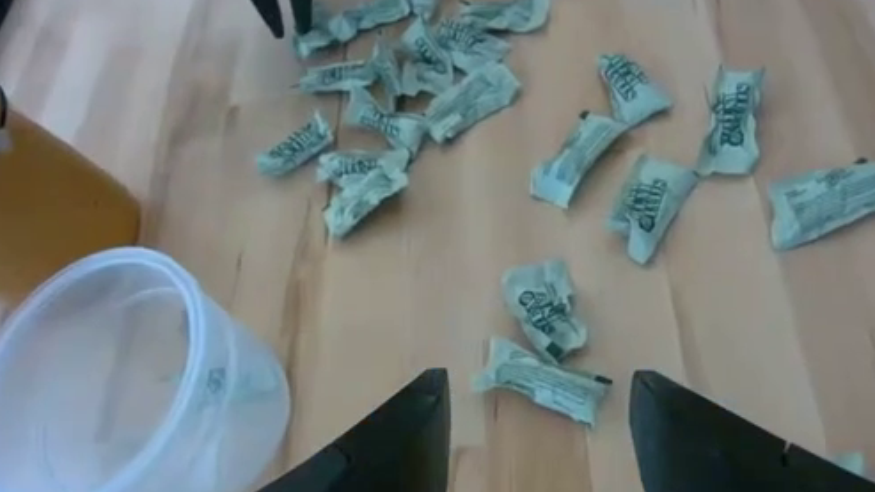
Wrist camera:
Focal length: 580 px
### Someone faces the lens and wants the stray sachet @ (822,199). Starting from the amber cup @ (25,208), which way should they reach, their left or right?
left

### After rotating the picture a whole turn, is the stray sachet @ (822,199) on the right or left of the translucent bin cup @ (132,405)?
right

### Using screen coordinates where y increases downward, is the dy needed to move a cursor from the translucent bin cup @ (132,405) to the stray sachet @ (822,199) positive or negative?
negative

### If you scatter-plot the objects' pixel coordinates on matplotlib's default y-up axes without inverting them, which of the stray sachet @ (822,199) or the translucent bin cup @ (132,405) is plotted lower?
the stray sachet

### For the slowest grab of the amber cup @ (25,208), should the gripper parked at the right or left edge of the picture be used?
right

